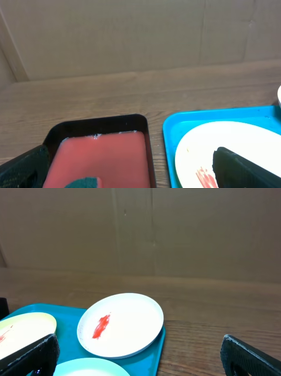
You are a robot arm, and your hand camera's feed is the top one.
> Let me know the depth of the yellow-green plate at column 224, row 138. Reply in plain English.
That's 29.6 centimetres.
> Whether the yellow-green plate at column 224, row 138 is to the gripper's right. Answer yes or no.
Yes
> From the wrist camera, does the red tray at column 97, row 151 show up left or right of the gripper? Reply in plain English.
Left, judging by the image.
